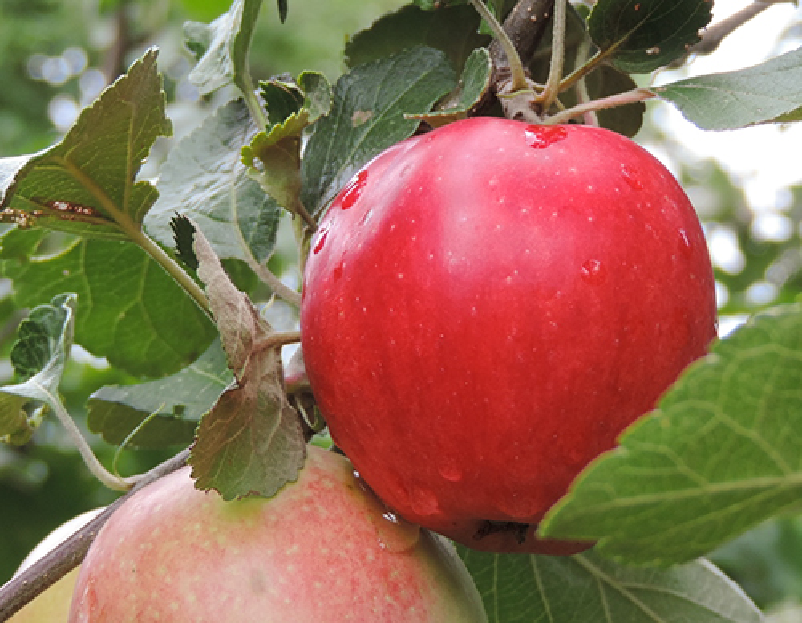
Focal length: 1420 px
**Question:** Does the gap between the lens and point [523, 183] exceed 0.1 metres? Reply YES or NO.
**Answer:** YES.

**Question:** Tell me which of point [36, 207] and the red apple seen at [499, 317] is more distant from the lens.
**Answer:** Point [36, 207].

**Question:** Could you work out the distance between the red apple seen at [499, 317] and point [36, 207]?
**Answer:** 0.110 metres.

**Question:** How far apart, point to point, are point [220, 529] and point [627, 410]?
**Answer:** 0.079 metres.

**Question:** Depth reading at point [220, 529]?
**Answer:** 0.262 metres.

